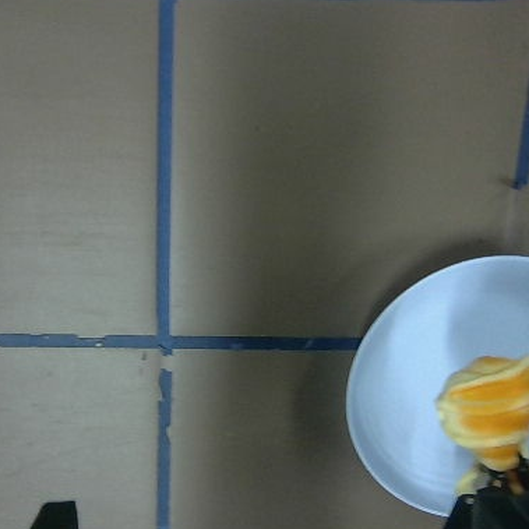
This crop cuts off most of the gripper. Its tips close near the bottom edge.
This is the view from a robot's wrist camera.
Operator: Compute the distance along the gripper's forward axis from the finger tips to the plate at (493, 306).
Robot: 12.5 in
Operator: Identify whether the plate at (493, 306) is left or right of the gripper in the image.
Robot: right
